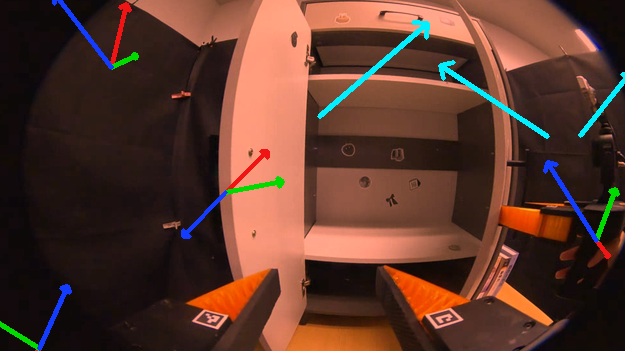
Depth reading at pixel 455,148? 59.6 centimeters
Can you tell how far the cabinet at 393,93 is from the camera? 48.7 centimeters
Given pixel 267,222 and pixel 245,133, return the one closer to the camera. Pixel 245,133
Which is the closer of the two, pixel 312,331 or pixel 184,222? Pixel 312,331
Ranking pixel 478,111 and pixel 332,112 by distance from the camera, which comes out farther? Pixel 332,112
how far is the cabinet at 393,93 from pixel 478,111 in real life 27.4 centimeters
